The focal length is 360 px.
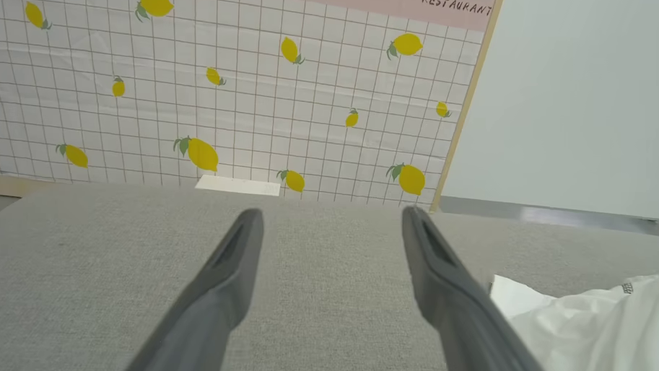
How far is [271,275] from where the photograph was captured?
0.324 meters

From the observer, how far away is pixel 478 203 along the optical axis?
128.0 cm

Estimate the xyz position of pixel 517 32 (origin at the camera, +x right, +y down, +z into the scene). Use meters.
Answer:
(0.542, -0.441, 1.035)

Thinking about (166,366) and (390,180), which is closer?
(166,366)

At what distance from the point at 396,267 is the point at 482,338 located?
0.302 meters

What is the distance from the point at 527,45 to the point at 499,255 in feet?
2.907

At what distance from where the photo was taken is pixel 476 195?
1261 millimetres

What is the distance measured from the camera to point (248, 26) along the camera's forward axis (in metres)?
0.828

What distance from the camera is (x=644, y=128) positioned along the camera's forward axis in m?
1.198

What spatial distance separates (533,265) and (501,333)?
40.2cm

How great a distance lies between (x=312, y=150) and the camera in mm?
972

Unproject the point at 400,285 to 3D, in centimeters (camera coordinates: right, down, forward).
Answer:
(6.8, 9.5, 33.8)

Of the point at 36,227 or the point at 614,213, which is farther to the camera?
the point at 614,213

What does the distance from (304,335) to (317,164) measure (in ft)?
2.440

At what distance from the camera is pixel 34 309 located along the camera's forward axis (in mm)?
257

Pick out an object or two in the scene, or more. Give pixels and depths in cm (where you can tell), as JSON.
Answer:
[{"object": "lemon-patterned wall", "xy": [217, 92], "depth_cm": 88.6}, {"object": "garment", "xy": [651, 351]}, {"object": "bare grey cushion", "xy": [38, 308], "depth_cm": 25.9}]

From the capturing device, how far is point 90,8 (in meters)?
0.779

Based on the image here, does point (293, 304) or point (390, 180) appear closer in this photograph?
point (293, 304)
